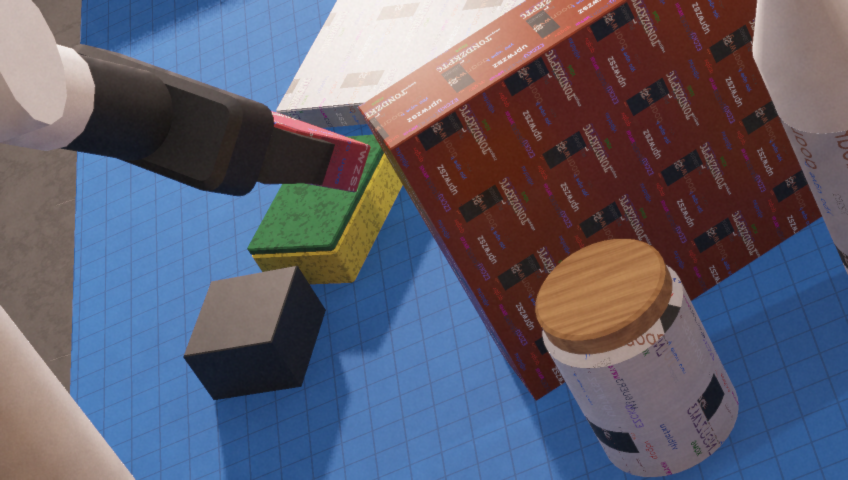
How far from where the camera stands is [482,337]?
1.375 m

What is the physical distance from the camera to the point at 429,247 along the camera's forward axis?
1.462 meters

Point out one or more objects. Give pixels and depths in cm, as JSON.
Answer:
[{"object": "box", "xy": [255, 333], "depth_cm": 140.1}]

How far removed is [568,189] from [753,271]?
0.456 feet

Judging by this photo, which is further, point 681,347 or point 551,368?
point 551,368

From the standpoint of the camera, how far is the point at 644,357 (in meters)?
1.165

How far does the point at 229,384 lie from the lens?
4.679ft

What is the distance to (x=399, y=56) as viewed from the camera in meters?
1.602

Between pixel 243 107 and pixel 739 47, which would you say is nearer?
pixel 243 107

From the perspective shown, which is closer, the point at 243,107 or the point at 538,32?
the point at 243,107

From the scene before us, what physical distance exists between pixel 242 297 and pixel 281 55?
1.072 ft

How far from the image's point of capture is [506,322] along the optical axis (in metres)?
1.277

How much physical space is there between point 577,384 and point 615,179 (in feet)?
0.428

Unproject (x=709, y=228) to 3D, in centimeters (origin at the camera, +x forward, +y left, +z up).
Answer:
(129.7, -16.4, 0.7)

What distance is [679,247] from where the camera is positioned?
1.296 meters

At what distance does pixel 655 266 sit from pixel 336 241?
327 mm

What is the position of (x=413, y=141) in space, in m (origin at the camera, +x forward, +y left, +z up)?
(1.196, 0.006, 0.052)

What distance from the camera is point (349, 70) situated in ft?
5.304
